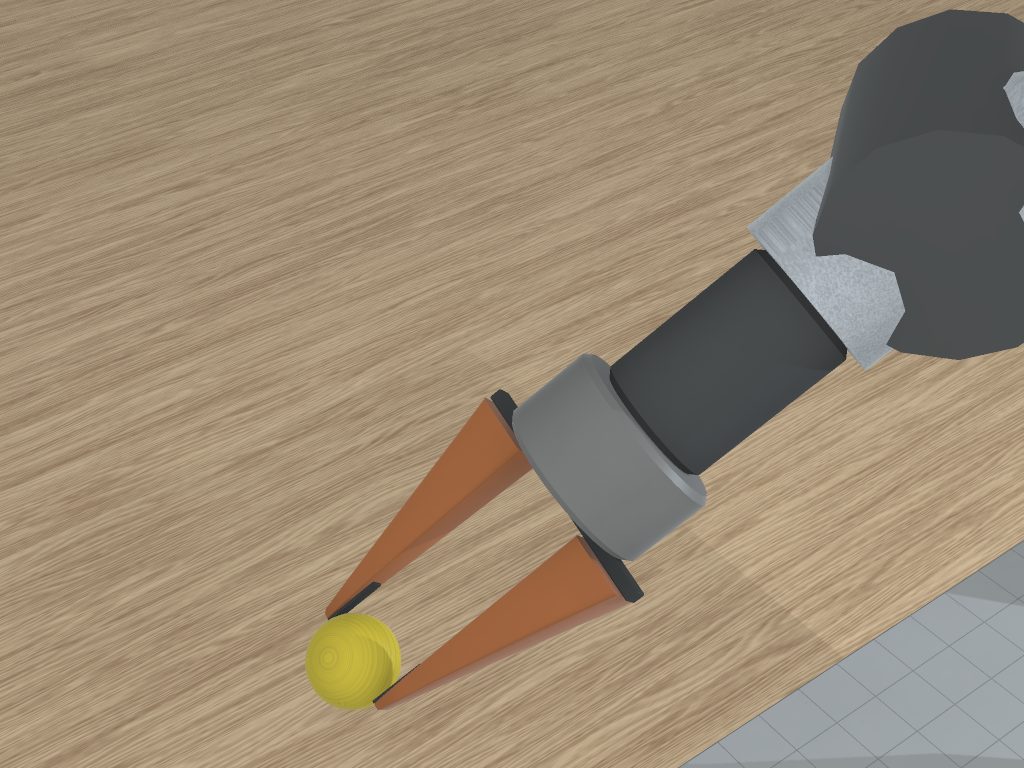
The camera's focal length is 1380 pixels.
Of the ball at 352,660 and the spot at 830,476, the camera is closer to the ball at 352,660.
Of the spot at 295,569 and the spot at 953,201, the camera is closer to the spot at 953,201.
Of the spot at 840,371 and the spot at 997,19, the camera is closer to the spot at 997,19.
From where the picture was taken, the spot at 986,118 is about 459 mm away.
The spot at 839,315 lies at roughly 495 mm from the camera.
